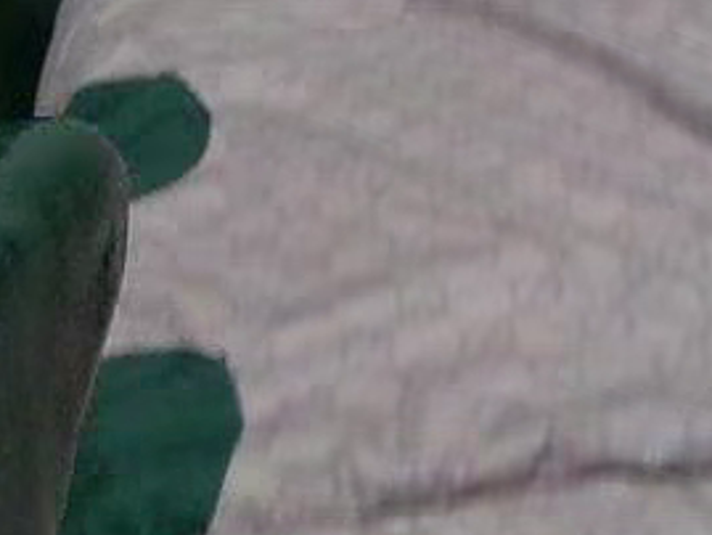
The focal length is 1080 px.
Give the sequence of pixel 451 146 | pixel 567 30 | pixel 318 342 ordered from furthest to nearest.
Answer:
pixel 567 30 → pixel 451 146 → pixel 318 342

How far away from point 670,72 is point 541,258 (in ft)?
0.43

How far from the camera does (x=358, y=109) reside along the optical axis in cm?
44.2

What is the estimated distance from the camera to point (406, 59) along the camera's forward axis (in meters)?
0.47

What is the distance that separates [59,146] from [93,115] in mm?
396

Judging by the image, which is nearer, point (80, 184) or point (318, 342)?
point (80, 184)

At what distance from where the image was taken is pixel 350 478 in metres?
0.30

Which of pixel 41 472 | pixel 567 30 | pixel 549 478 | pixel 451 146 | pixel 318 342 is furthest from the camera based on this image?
pixel 567 30

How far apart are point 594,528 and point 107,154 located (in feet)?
0.68

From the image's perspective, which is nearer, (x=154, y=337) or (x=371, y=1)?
(x=154, y=337)

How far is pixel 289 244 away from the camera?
37.6cm

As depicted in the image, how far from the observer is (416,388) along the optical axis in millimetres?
316

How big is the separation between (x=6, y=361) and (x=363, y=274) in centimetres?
28.5

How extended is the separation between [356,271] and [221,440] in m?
0.07

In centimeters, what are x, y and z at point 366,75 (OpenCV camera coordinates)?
(0.4, -8.4, 46.5)

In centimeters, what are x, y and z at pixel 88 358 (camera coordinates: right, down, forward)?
(-2.4, 0.8, 9.7)

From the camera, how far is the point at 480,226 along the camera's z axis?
368 millimetres

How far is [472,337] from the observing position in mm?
329

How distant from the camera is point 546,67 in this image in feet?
1.48

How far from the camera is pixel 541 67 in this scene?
1.484 ft

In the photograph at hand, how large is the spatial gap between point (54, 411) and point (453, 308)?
258 millimetres

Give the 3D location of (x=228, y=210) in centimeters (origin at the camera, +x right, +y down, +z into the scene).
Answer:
(-4.7, -2.2, 39.8)

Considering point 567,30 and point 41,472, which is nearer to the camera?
point 41,472
